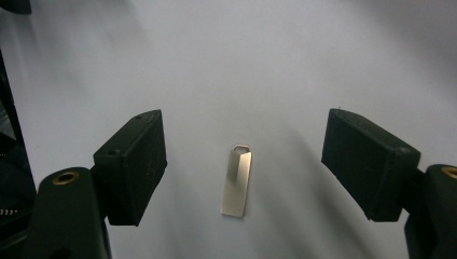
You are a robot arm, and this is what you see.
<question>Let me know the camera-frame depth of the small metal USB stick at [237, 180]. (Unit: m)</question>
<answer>0.128 metres</answer>
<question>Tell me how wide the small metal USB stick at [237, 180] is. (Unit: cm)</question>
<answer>1.2 centimetres</answer>
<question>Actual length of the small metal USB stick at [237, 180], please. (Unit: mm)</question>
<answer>39 millimetres</answer>
